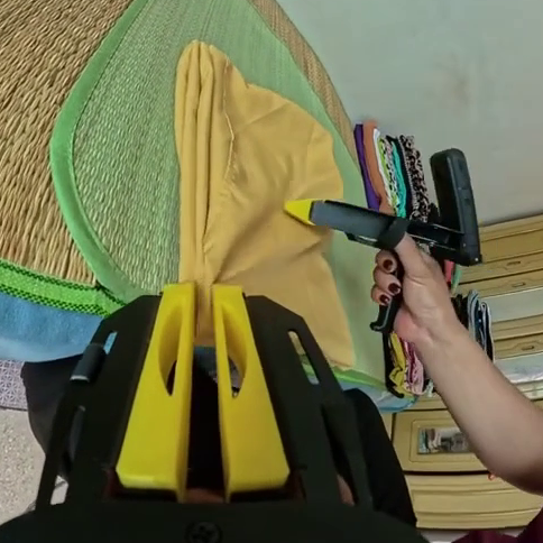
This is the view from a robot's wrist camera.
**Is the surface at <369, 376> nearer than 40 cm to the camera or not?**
no

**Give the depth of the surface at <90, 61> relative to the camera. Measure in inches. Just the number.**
9.0

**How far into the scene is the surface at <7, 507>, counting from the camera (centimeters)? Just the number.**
46.6

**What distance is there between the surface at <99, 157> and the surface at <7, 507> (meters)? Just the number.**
0.905

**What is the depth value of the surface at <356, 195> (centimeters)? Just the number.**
113.9

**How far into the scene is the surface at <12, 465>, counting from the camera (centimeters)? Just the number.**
51.9

